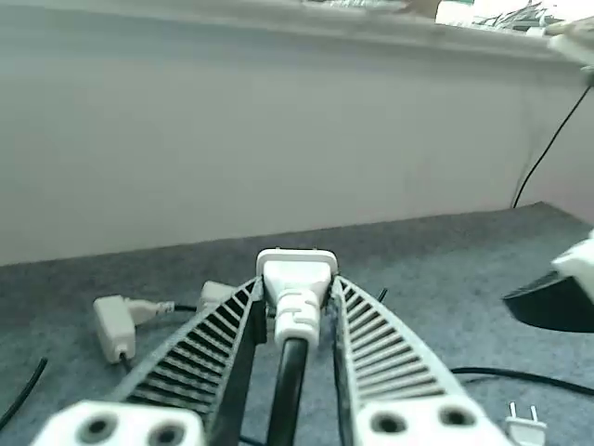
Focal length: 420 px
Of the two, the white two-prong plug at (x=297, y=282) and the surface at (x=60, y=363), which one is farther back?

the surface at (x=60, y=363)

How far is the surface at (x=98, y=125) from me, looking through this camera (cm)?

37.6 cm

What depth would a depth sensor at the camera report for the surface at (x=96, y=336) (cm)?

33.8 cm

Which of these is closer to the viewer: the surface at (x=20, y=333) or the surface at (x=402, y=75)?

the surface at (x=20, y=333)

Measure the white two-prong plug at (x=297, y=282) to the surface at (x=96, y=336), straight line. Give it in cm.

27.4 cm

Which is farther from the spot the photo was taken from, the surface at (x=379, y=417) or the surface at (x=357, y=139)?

the surface at (x=357, y=139)

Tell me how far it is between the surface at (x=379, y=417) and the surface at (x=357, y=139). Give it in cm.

43.4 cm

